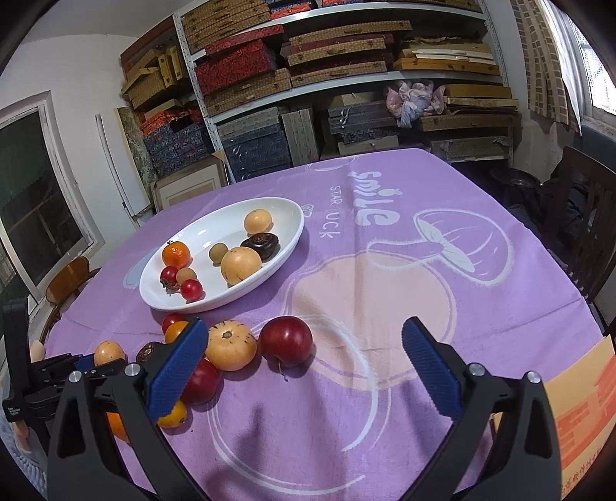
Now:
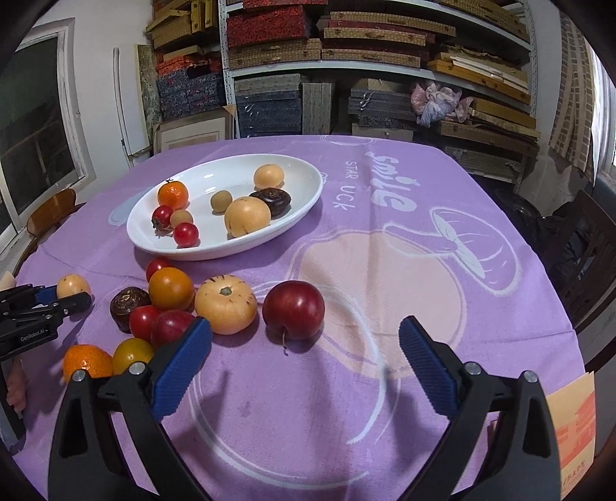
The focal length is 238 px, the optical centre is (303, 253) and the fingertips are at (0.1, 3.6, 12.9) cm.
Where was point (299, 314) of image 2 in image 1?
[286, 345]
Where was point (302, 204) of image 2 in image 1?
[286, 243]
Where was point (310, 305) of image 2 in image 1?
[295, 336]
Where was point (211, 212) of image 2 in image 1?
[212, 264]
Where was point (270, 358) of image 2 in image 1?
[272, 385]
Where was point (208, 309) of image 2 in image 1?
[214, 351]
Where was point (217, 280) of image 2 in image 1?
[219, 326]
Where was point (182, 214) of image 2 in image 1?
[186, 272]
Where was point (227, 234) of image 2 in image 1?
[226, 283]
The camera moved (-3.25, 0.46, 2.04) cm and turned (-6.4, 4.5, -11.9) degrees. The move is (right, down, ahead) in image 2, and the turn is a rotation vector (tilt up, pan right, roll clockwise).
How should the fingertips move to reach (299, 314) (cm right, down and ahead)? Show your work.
Match in image 1: (286, 345)
Lens distortion: small
Without the rotation = (286, 345) rotated by (6.4, -4.5, 11.9) degrees = (253, 309)
Parallax in x = 253 - 299 = -46 px
Pixels from centre = 253 - 303 = -50 px
Depth = (focal length * move right - pixels from centre * move ahead) / parallax = (238 * (-3.25) - (-50) * 2.04) / (-46) = (-773.5 - (-102)) / (-46) = -671.5 / (-46) = 14.6 cm
Right of the camera = (x - centre x) * depth / focal length = (299 - 303) * 14.6 / 238 = -0.2 cm
Down from the camera = (y - centre y) * depth / focal length = (314 - 253) * 14.6 / 238 = 3.7 cm
Offset = (right, down, depth) - fingertips = (-0.2, 3.7, 14.6) - (0.1, 3.6, 12.9) = (-0.3, 0.1, 1.7) cm
Between the fingers? no
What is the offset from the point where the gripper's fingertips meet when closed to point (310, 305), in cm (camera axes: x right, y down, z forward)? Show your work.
Match in image 1: (295, 336)
Lens distortion: small
Without the rotation = (295, 336) rotated by (6.4, -4.5, 11.9) degrees = (263, 303)
Parallax in x = 263 - 310 = -47 px
Pixels from centre = 263 - 303 = -40 px
Depth = (focal length * move right - pixels from centre * move ahead) / parallax = (238 * (-3.25) - (-40) * 2.04) / (-47) = (-773.5 - (-81.6)) / (-47) = -691.9 / (-47) = 14.7 cm
Right of the camera = (x - centre x) * depth / focal length = (310 - 303) * 14.7 / 238 = 0.4 cm
Down from the camera = (y - centre y) * depth / focal length = (305 - 253) * 14.7 / 238 = 3.2 cm
Offset = (right, down, depth) - fingertips = (0.4, 3.2, 14.7) - (0.1, 3.6, 12.9) = (0.3, -0.4, 1.8) cm
Between the fingers? no
